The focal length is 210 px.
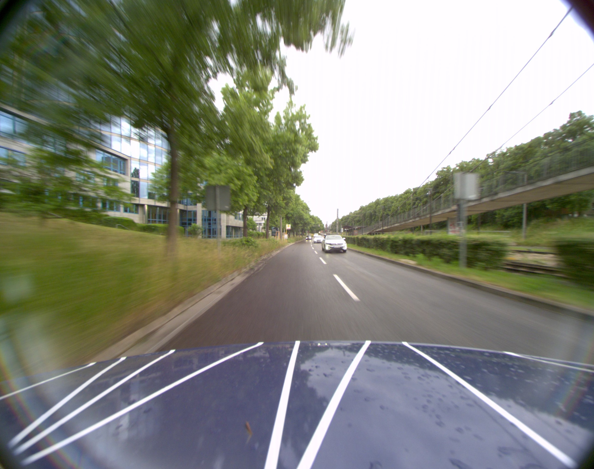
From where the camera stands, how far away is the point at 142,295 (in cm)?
327

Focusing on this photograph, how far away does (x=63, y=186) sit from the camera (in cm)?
1028

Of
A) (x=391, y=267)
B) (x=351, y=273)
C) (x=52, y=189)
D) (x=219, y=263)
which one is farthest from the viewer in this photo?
(x=52, y=189)

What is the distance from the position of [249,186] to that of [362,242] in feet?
54.8

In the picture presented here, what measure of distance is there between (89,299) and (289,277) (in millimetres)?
6048

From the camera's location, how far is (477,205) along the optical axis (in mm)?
16563

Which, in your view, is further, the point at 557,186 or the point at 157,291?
the point at 557,186

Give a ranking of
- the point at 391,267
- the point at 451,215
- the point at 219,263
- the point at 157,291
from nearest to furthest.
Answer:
the point at 157,291
the point at 219,263
the point at 391,267
the point at 451,215

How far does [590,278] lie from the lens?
4882mm

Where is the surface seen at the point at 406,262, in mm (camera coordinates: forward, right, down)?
(9829, 5104, 1197)

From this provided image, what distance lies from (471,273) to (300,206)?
130 ft

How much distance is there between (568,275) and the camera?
17.1ft

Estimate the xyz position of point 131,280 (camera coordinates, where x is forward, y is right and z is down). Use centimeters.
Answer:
(363, -290, 77)

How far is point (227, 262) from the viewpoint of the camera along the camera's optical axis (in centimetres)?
788

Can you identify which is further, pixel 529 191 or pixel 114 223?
pixel 114 223

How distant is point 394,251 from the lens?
1483 centimetres

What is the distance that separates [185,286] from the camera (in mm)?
4125

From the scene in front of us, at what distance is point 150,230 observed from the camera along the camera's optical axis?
26.2 m

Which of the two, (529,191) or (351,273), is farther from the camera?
(529,191)

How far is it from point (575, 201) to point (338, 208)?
102ft

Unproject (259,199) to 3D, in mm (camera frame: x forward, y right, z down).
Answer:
(12144, -2250, -2191)

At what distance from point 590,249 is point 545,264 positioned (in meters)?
8.06

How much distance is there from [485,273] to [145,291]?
32.6 ft
